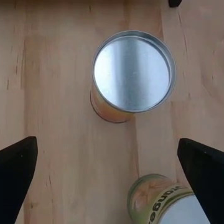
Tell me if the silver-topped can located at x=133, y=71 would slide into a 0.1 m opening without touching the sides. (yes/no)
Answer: Yes
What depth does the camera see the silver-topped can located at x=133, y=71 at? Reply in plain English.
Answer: It's roughly 0.162 m from the lens.
